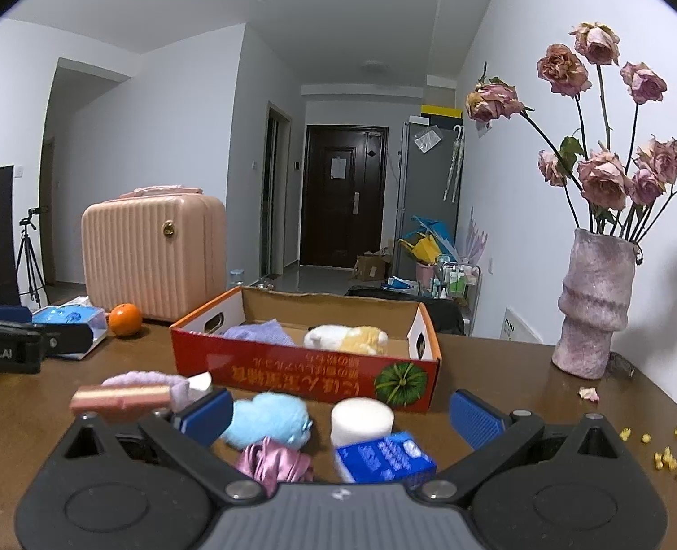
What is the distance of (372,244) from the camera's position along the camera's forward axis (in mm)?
4927

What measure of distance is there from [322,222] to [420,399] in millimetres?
4715

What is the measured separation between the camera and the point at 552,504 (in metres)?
0.040

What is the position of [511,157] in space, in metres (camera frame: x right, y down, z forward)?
(0.892, -0.641, 1.508)

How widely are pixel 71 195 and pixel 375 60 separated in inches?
153.63

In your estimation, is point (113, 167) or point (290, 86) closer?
point (113, 167)

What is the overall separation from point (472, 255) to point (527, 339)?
3.911 ft

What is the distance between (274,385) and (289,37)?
3.578 metres

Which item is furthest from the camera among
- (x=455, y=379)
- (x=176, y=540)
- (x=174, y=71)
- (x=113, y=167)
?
(x=113, y=167)

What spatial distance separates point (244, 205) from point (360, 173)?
215.4cm

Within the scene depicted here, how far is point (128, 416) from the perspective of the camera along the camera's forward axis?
223 millimetres

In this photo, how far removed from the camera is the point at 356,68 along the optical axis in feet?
11.882

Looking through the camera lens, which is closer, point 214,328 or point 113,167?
point 214,328

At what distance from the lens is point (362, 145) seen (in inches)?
182.94

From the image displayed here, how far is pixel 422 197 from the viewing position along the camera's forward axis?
9.700 ft

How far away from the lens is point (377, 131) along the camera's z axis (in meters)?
4.564

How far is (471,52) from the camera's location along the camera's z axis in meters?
2.310

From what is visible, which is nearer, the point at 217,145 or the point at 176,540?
the point at 176,540

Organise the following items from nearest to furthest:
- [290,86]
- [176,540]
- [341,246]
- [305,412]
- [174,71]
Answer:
[176,540] → [305,412] → [174,71] → [290,86] → [341,246]

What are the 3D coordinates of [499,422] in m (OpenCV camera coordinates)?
(0.051, 0.046, 0.089)

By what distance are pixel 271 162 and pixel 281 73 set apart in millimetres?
1151

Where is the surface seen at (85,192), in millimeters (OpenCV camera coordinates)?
(-2872, -1046, 2935)

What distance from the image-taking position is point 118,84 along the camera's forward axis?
104.05 inches
